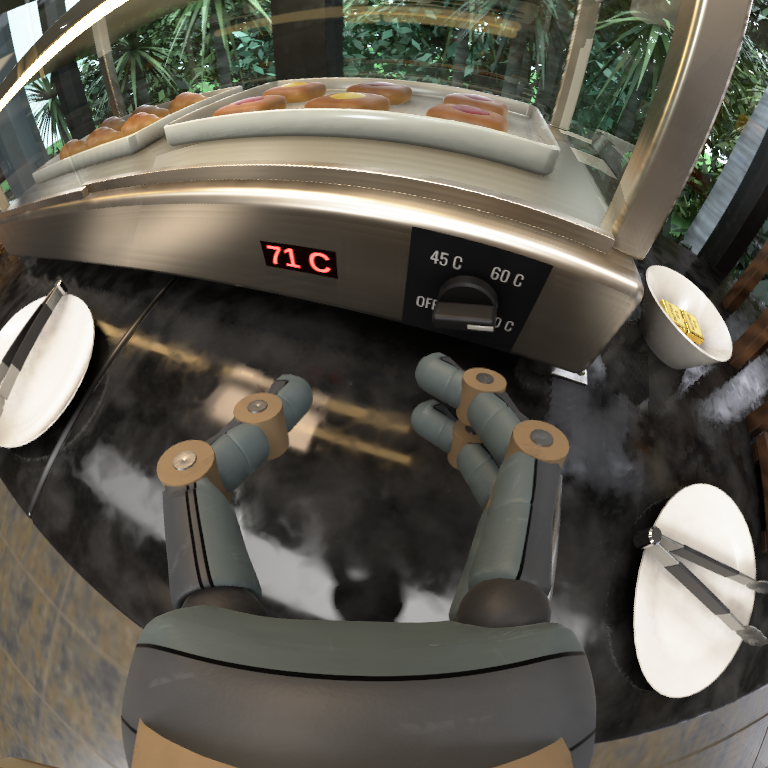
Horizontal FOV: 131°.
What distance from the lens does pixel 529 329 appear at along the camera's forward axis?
0.696 feet

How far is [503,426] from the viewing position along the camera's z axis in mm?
80

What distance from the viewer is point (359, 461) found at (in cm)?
22.4

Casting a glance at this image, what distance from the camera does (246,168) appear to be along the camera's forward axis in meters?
0.184

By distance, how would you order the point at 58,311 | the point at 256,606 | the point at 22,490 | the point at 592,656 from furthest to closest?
the point at 58,311, the point at 22,490, the point at 592,656, the point at 256,606

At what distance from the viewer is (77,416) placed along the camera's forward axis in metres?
0.229

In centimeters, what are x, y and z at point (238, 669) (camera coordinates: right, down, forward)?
(-1.7, 3.3, 2.6)

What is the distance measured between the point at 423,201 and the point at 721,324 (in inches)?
15.36

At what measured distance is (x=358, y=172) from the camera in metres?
0.173

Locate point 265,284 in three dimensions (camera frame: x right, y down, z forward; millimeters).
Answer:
(-97, -81, 255)

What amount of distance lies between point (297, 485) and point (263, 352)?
118 mm

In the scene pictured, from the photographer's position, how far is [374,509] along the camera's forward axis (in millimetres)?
207

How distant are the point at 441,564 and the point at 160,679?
0.633 feet

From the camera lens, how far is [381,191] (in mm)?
183

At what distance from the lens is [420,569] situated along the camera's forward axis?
18.7cm

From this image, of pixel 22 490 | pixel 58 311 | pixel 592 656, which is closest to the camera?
pixel 592 656

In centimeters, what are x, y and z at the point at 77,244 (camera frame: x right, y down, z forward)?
(-38.6, -17.6, 27.3)

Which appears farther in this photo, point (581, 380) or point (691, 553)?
point (581, 380)

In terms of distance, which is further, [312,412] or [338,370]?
[338,370]

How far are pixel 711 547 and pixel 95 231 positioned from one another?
68.5 centimetres

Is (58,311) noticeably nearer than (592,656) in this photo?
No

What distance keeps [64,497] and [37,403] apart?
0.122 metres

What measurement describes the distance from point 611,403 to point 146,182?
1.501ft
